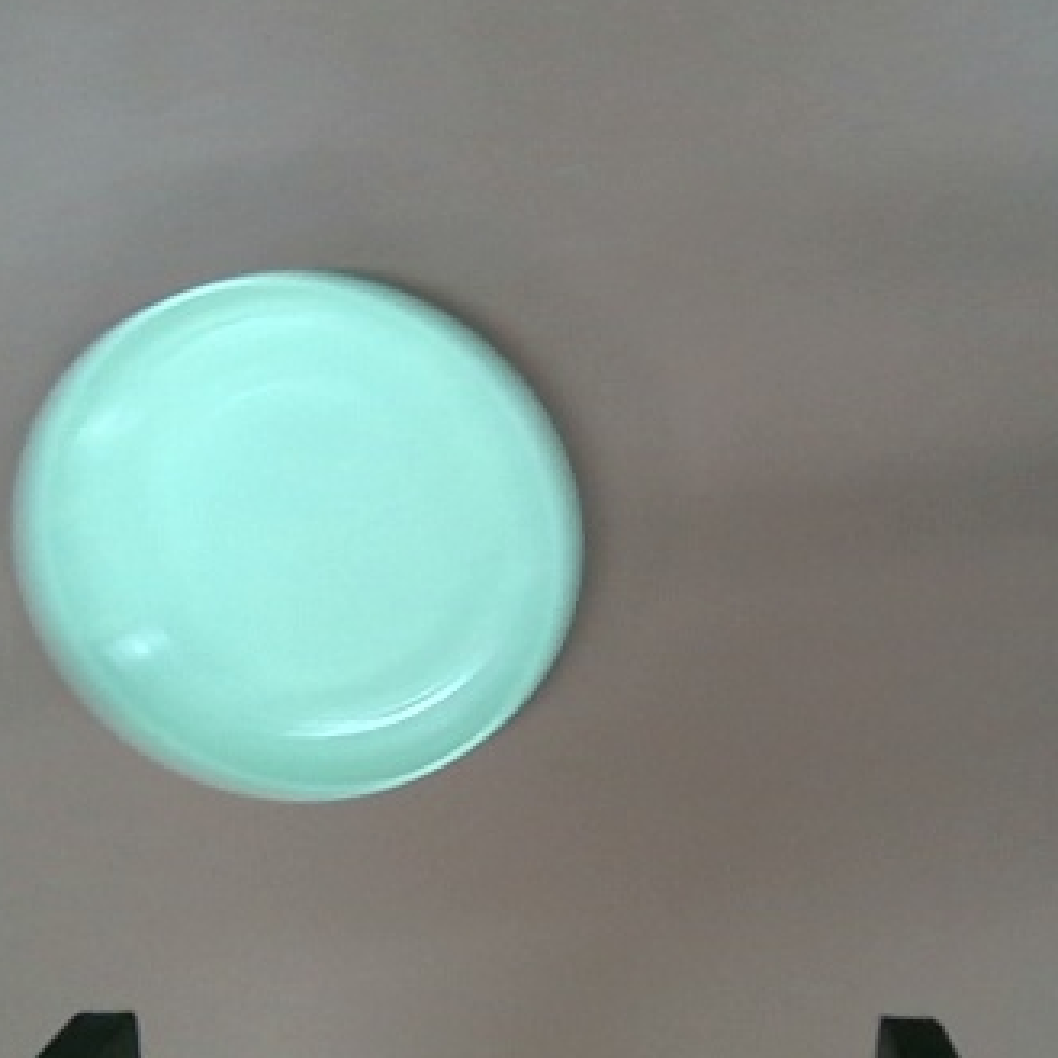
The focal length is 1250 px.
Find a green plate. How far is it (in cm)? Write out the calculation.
Pixel: (300, 522)
Opposite edges: (17, 537), (580, 537)
Span in the image = 580 - 17 = 563 px
True span: about 20.6 cm
Distance = focal length * true span / span in the image = 1250 * 20.6 / 563 = 45.7 cm
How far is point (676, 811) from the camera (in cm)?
52.5
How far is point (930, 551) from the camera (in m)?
0.489
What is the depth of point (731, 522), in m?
0.483
